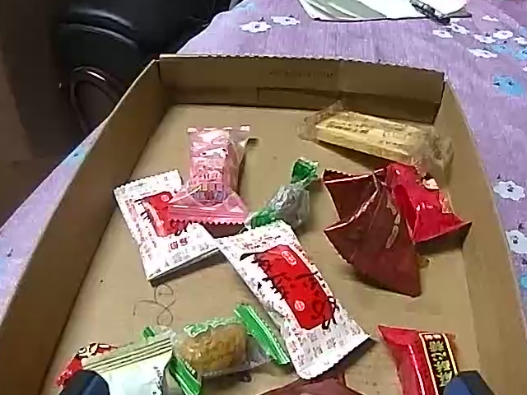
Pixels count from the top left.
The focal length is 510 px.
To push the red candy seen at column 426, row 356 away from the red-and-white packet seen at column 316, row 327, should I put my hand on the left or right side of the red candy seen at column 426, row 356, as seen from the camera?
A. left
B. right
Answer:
A
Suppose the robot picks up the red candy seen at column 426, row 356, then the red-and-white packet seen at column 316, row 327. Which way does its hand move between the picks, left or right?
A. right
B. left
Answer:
B
